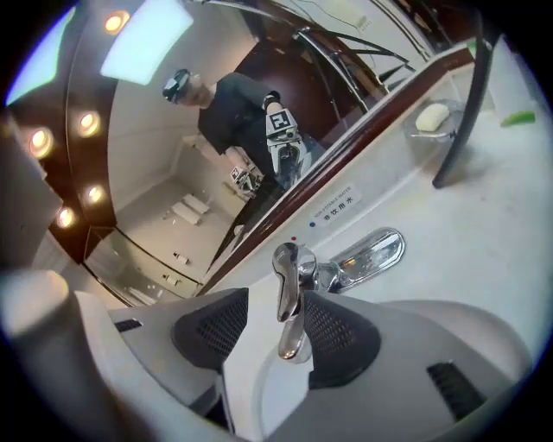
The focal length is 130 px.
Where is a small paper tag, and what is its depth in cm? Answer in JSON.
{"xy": [348, 197], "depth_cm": 20.7}
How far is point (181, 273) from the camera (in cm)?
102.3
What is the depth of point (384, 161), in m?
0.158
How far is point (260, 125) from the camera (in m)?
0.641
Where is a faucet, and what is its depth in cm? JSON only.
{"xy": [308, 274], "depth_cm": 15.7}
